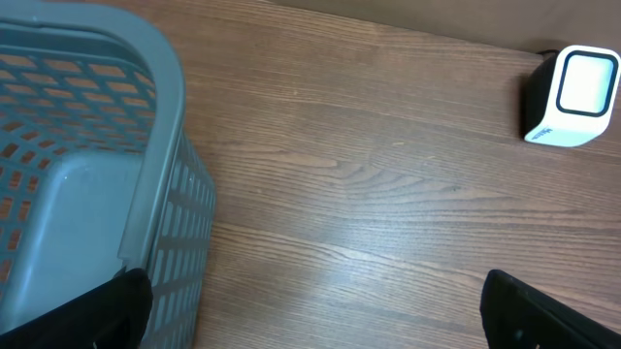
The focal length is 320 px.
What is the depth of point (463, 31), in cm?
51.8
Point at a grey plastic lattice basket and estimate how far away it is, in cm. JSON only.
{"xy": [109, 195], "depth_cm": 44.3}
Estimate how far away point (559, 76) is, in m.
0.43
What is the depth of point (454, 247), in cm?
44.9
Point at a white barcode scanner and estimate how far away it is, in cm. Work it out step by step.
Pixel: (570, 88)
Opposite edges: (562, 145), (577, 46)
Apparent size = √((577 − 562)² + (145 − 46)²) = 100 px
Physical size ≈ 14.0 cm
Depth = focal length × physical size / apparent size = 320 × 14.0 / 100 = 44.8 cm
